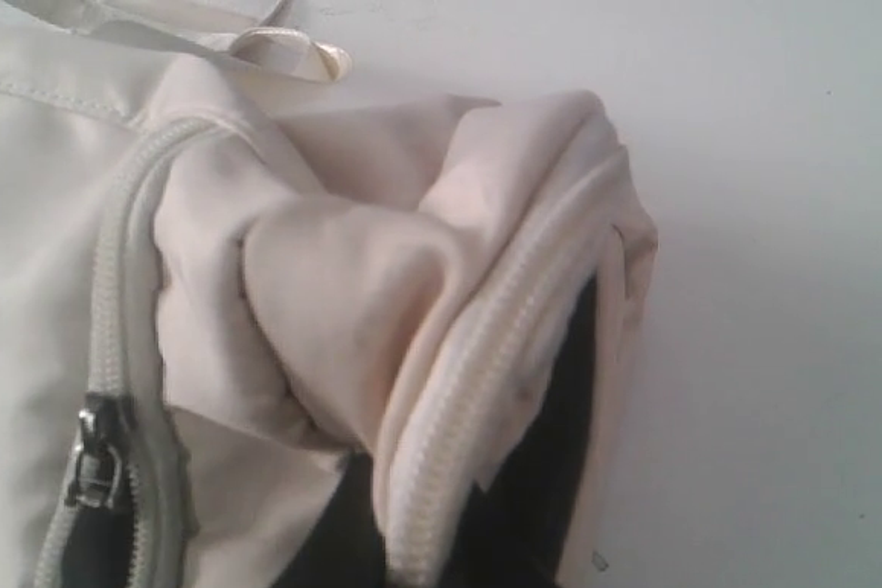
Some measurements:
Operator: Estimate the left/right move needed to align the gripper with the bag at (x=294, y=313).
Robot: Roughly 16 mm left for the bag at (x=294, y=313).
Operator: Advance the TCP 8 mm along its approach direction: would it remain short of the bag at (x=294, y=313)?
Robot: Yes
